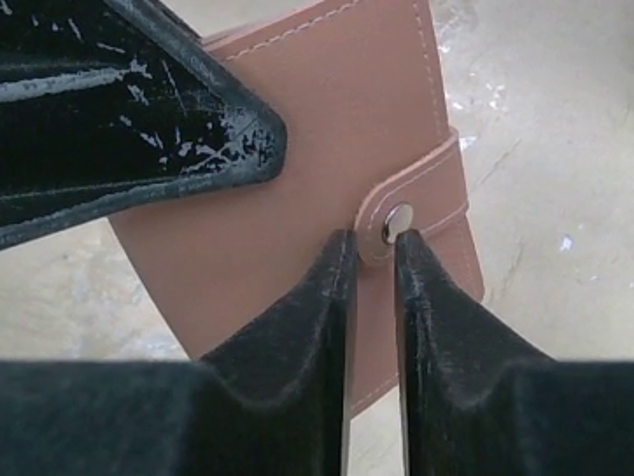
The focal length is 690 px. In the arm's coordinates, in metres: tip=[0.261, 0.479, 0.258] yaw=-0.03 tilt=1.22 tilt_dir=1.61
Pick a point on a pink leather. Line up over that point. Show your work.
Pink leather: at (349, 67)
Going straight down, the gripper lands at: (470, 336)
Offset right in the picture ≈ -0.001 m
Offset up in the picture ≈ 0.031 m
Picture right, in the arm's axes = (cos(yaw), sin(yaw)) = (cos(-0.03), sin(-0.03)) = (1.000, -0.030)
Picture up, in the arm's axes = (-sin(yaw), cos(yaw)) = (0.030, 1.000)
Move = offset right * picture right + offset up * picture up = -0.001 * (1.000, -0.030) + 0.031 * (0.030, 1.000) = (0.000, 0.031) m
New position = tip + move = (0.261, 0.479) + (0.000, 0.031) = (0.261, 0.510) m
Distance to move = sqrt(0.000^2 + 0.031^2) = 0.031 m
Lined up before moving (within 0.02 m)? 0.031 >= 0.02, so no
